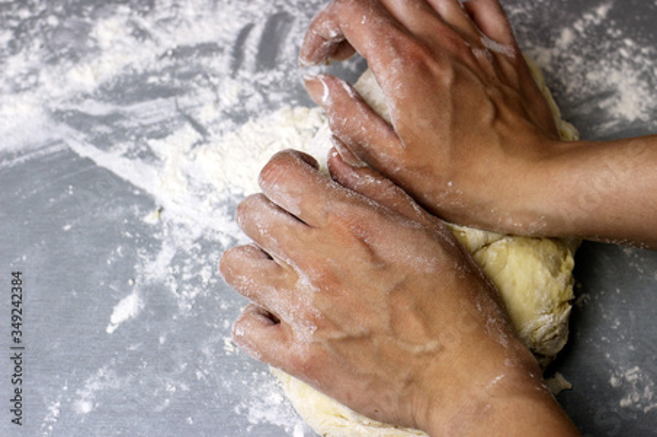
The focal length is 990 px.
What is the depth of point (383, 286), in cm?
38.3
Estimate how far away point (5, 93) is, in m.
0.500
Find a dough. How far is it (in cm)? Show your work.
Location: (506, 269)
Endpoints: (329, 434), (576, 132)
Span in the image = sqrt((576 - 329)**2 + (434 - 132)**2) = 390 px
Real span ~ 16.5 cm
Depth = focal length * real span / span in the image = 990 * 16.5 / 390 = 41.9 cm
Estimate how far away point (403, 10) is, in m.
0.434
